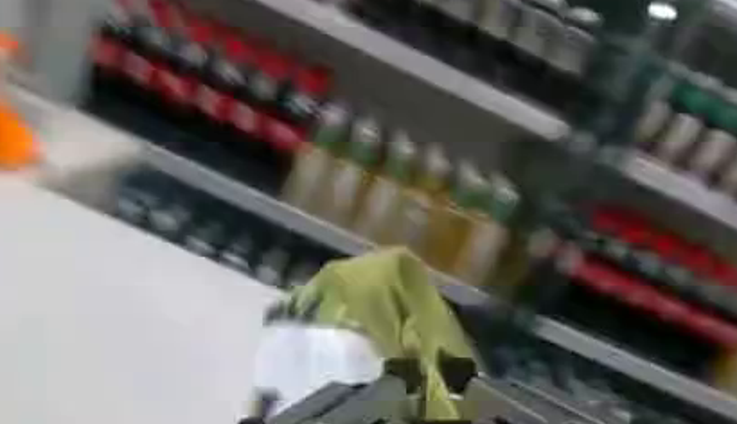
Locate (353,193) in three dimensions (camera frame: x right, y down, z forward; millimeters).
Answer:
(-28, -35, 1132)

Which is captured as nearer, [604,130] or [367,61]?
[604,130]

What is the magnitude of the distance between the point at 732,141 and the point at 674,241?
0.233 meters

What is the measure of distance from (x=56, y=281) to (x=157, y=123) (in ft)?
2.320

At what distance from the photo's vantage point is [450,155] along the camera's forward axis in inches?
48.56

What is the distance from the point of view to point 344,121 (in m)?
1.129

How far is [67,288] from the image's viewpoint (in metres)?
0.469

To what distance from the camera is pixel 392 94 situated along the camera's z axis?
1.393 m

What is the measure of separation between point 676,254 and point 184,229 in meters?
0.992

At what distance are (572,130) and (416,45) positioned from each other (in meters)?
0.329

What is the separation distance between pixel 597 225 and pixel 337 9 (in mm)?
644

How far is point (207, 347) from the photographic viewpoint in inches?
18.63

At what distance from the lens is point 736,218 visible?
110.1 cm

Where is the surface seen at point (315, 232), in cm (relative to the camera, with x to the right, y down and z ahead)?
(-9.8, 3.9, 112.2)

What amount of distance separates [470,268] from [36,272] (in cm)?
82.3

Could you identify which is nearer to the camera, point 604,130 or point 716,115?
point 604,130

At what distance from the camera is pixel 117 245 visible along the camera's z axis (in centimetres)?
56.6

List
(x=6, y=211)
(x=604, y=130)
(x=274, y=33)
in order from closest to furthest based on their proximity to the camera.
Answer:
(x=6, y=211) < (x=604, y=130) < (x=274, y=33)

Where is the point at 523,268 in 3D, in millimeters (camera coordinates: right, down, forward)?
(279, 101, 1048)

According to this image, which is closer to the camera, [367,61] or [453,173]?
[453,173]

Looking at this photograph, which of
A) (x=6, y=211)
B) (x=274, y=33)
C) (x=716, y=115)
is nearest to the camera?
(x=6, y=211)

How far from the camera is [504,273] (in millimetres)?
1102

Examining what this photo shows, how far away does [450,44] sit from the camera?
113.0 cm
